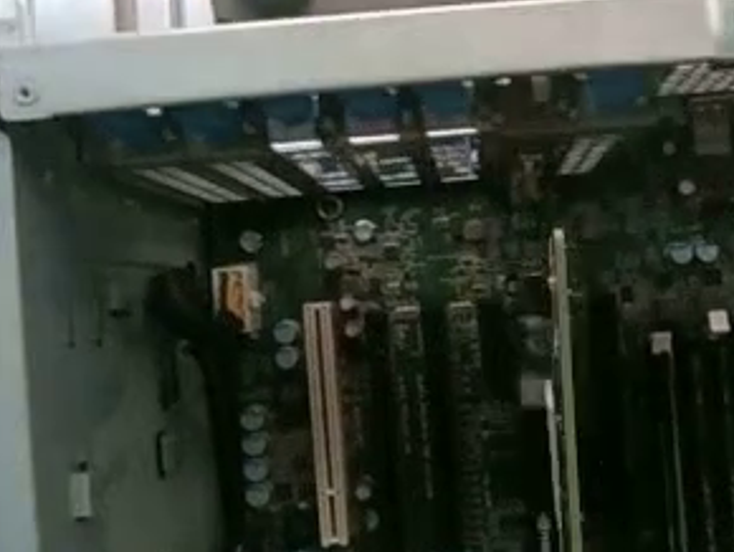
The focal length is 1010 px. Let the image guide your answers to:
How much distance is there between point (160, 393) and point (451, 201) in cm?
12.3

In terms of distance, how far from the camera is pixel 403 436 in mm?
367

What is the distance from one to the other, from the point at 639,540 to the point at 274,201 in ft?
0.597

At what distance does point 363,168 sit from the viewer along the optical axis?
31.8 cm

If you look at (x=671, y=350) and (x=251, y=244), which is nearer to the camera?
(x=671, y=350)

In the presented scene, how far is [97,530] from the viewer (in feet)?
0.879

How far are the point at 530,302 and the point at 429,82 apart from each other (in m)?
0.157

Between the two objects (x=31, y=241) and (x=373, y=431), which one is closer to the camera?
(x=31, y=241)

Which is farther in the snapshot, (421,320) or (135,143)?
(421,320)

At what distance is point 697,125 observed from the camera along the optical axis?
1.125 ft

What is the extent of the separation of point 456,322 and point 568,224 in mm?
55

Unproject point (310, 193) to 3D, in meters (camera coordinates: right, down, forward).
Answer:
(-0.019, -0.029, 0.360)

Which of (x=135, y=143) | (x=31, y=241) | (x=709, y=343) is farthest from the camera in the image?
(x=709, y=343)

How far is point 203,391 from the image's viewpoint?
36.7cm

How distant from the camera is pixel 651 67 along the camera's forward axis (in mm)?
217

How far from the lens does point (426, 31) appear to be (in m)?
0.220

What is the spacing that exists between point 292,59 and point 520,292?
0.167m

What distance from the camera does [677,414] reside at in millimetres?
354

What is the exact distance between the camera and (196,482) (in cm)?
34.9

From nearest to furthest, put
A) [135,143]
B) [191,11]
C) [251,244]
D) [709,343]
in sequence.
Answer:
[135,143], [709,343], [251,244], [191,11]

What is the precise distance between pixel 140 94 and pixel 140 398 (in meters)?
0.111

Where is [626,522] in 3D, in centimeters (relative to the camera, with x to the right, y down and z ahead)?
(9.5, 9.0, 35.7)

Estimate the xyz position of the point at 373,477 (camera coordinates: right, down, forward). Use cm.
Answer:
(0.3, 7.3, 36.7)
